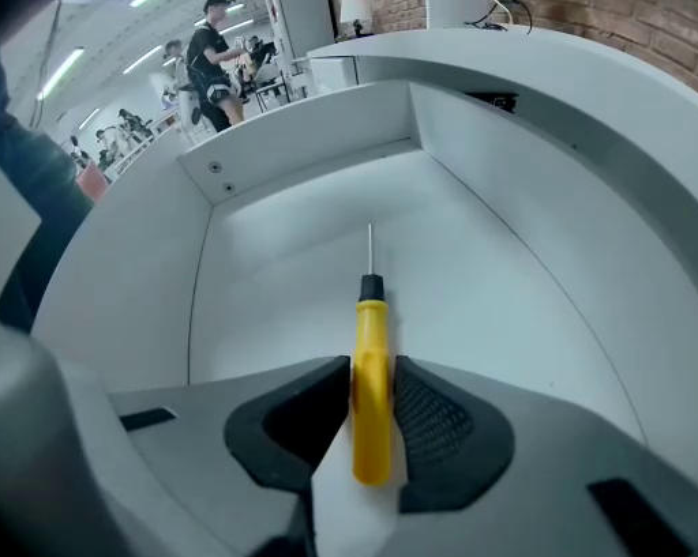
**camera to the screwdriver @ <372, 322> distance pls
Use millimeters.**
119 millimeters

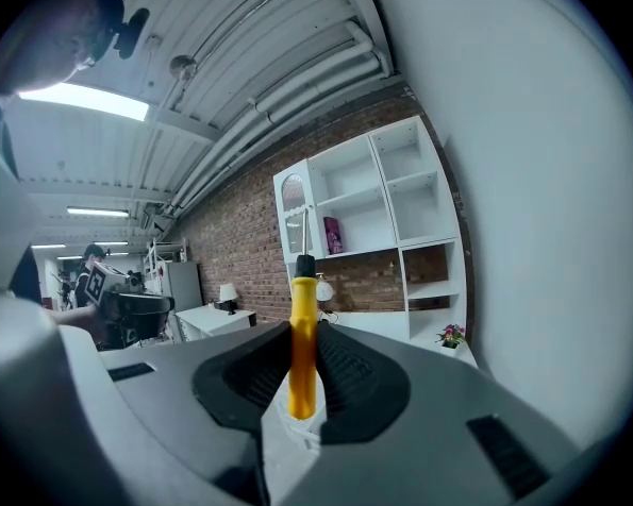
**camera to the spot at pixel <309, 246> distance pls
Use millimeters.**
985 millimeters

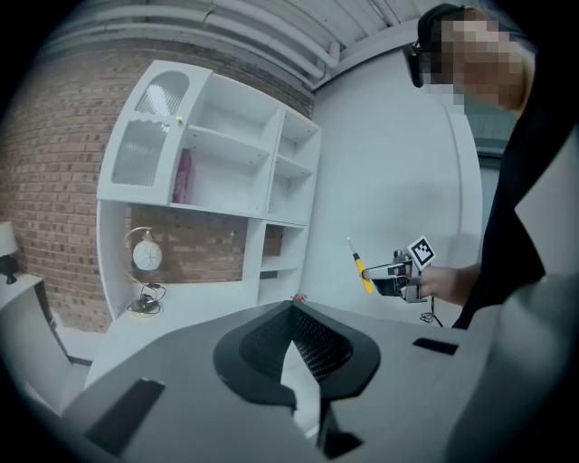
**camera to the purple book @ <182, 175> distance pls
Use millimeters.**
474 millimeters

